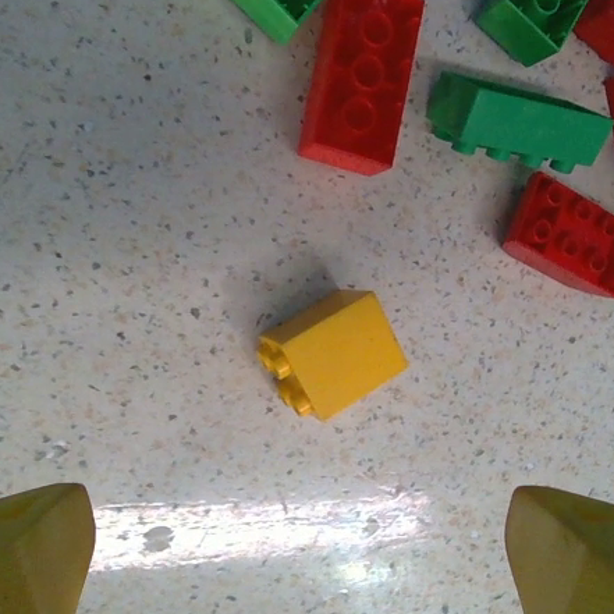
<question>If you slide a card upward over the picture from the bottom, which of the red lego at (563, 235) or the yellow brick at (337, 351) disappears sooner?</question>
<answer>The yellow brick</answer>
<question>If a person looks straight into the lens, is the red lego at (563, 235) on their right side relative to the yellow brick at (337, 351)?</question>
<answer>No</answer>
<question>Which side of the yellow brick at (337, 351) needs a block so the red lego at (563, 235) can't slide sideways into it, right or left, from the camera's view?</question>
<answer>Right</answer>
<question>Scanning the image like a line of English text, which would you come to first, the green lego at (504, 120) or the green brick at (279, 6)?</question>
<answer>The green brick</answer>
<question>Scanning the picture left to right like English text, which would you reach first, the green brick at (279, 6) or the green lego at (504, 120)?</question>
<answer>The green brick</answer>
